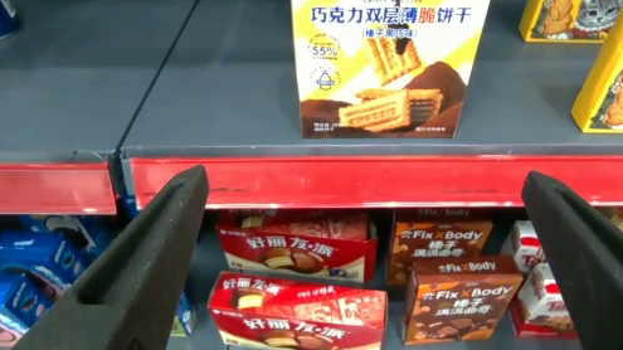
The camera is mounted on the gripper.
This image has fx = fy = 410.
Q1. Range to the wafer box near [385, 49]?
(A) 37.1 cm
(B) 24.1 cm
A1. (B)

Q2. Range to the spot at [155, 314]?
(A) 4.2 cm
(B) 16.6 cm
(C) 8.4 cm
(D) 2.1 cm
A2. (C)

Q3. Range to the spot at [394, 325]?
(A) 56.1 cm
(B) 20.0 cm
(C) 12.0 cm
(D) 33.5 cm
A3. (A)

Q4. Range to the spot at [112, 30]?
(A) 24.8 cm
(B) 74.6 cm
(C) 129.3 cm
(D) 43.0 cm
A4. (D)

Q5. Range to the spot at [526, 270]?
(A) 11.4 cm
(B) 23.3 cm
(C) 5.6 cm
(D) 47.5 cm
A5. (D)

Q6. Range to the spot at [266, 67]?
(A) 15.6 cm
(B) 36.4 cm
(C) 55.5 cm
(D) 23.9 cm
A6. (B)

